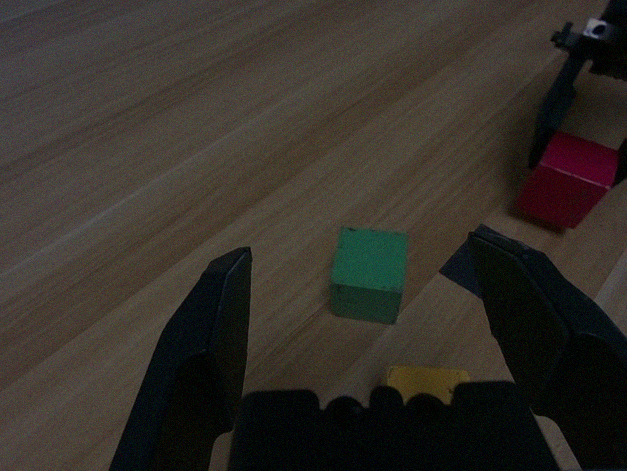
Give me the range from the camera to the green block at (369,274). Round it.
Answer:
About 21 centimetres
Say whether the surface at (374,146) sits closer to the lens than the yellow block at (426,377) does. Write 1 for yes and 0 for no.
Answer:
0
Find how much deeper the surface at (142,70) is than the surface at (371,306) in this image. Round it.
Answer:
About 19 centimetres
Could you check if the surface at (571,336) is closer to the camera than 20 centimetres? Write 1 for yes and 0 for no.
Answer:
1
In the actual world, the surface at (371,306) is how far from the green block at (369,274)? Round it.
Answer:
About 2 centimetres
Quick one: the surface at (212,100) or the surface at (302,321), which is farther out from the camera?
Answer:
The surface at (212,100)
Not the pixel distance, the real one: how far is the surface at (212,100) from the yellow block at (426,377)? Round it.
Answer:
About 32 centimetres
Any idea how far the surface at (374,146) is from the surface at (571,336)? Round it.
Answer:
About 27 centimetres
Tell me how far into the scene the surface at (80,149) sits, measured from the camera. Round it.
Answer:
About 34 centimetres
